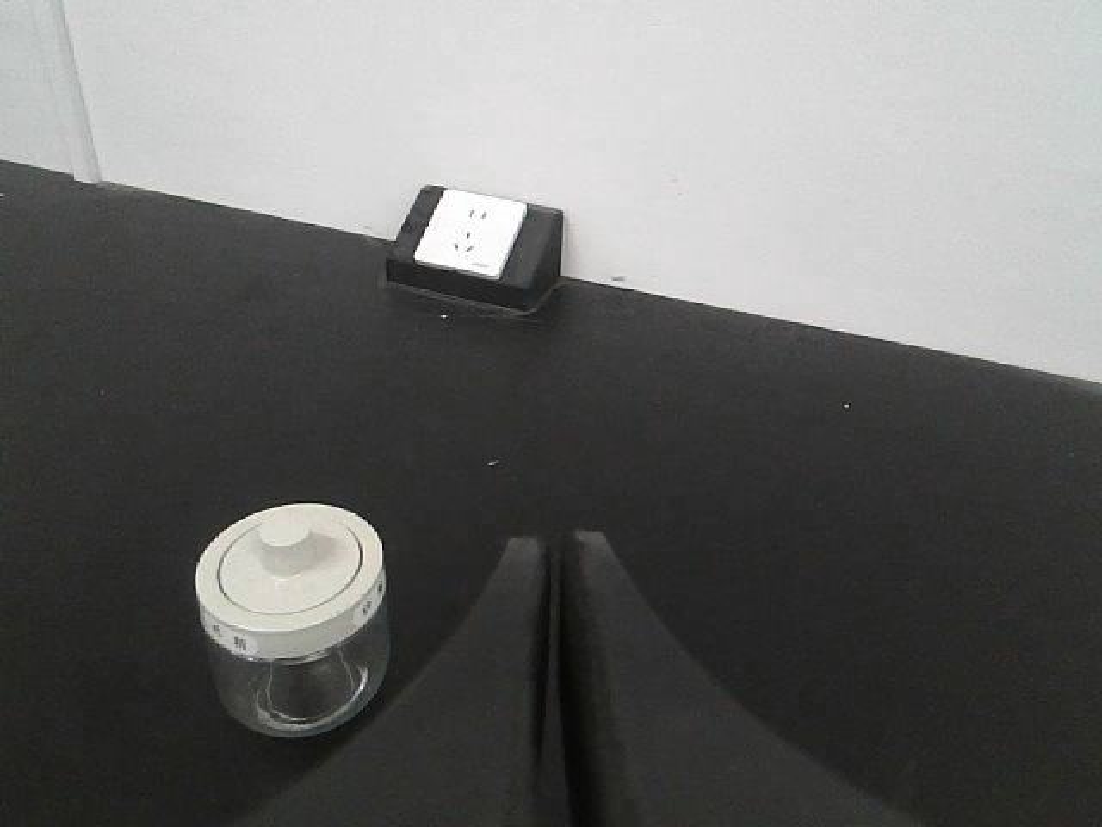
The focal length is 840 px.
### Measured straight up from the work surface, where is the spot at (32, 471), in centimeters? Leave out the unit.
0.0

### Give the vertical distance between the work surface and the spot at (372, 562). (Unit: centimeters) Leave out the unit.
8.4

